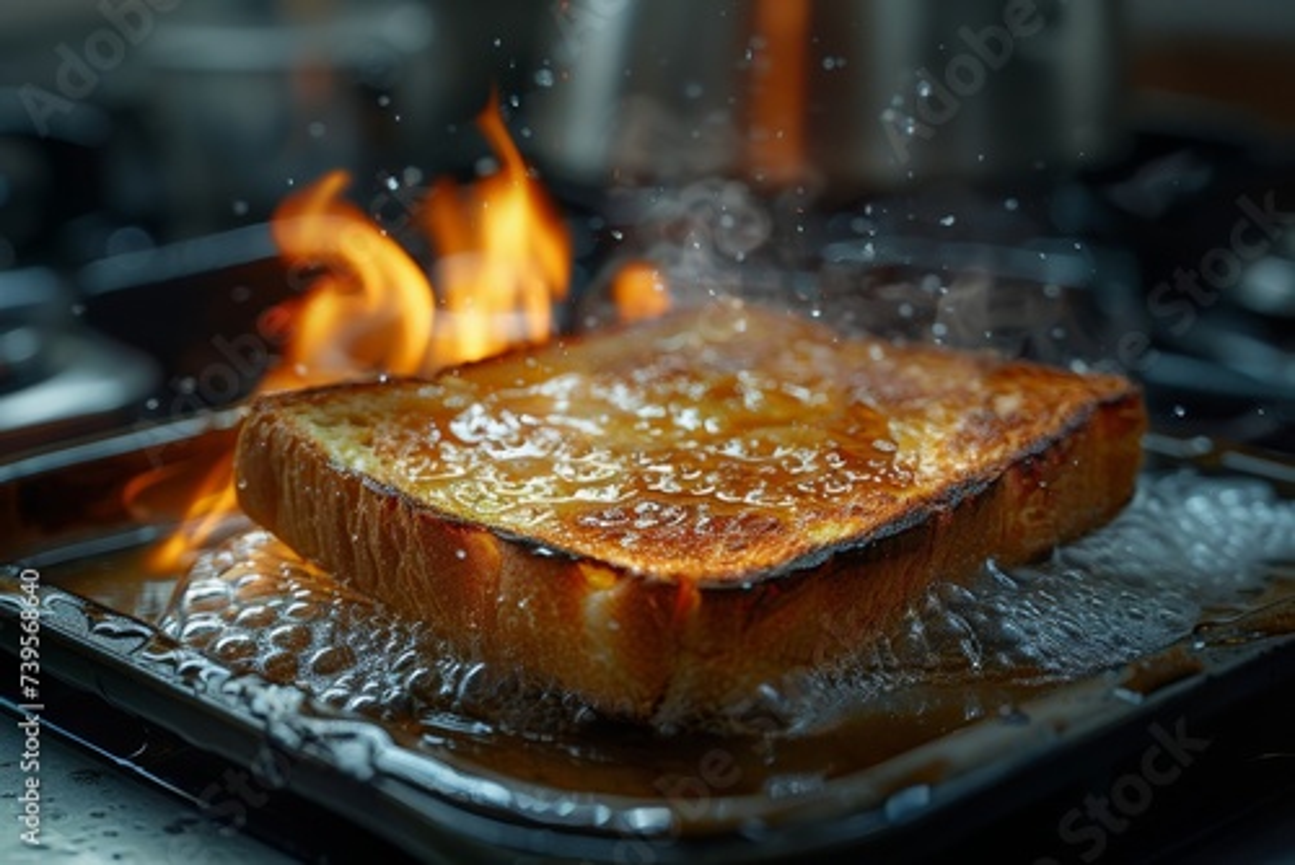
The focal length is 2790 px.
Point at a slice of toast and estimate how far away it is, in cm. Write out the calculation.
Location: (682, 498)
Endpoints: (255, 514), (1133, 467)
Span in the image = √((1133 - 255)² + (514 - 467)²) = 879 px
Actual span ≈ 13.5 cm
Depth = focal length × actual span / span in the image = 2790 × 13.5 / 879 = 42.8 cm
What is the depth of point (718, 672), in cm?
38.7
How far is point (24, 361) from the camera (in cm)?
55.9
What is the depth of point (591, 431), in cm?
44.6
